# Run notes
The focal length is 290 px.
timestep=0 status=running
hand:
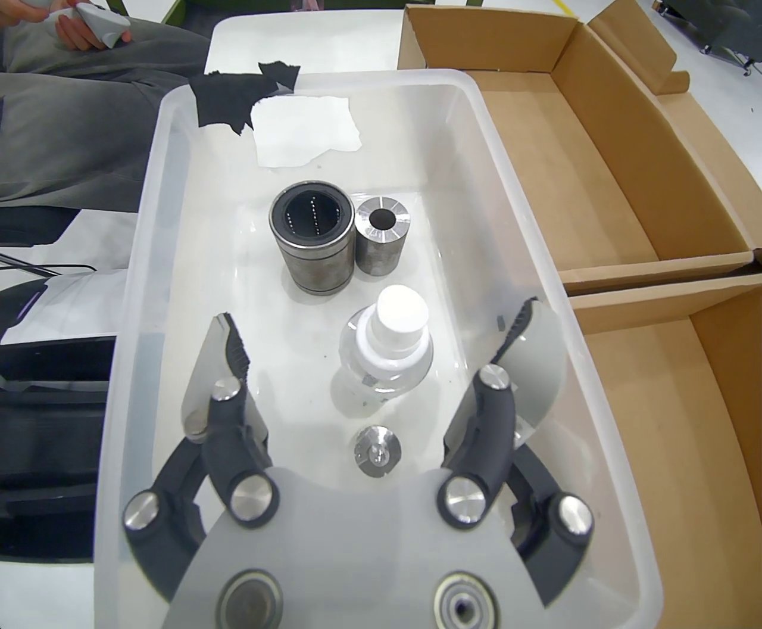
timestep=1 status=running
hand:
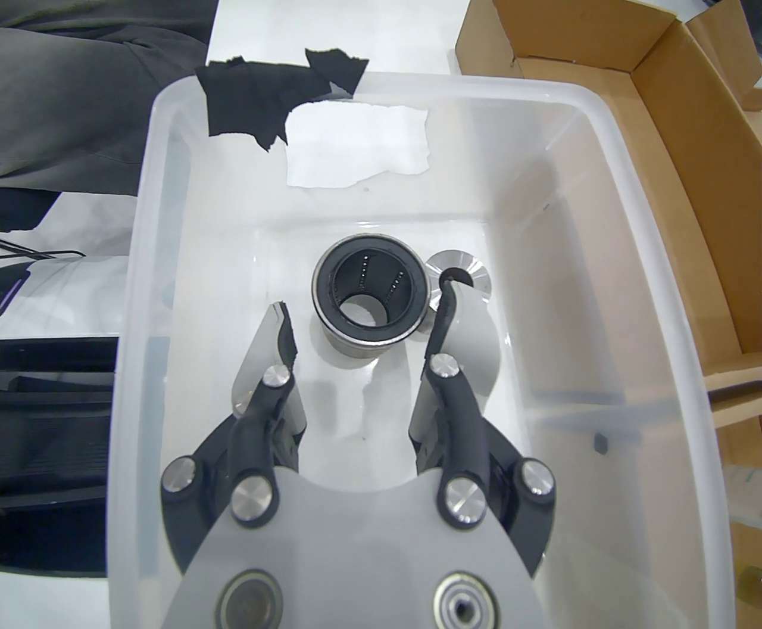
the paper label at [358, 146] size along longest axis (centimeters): 7.0
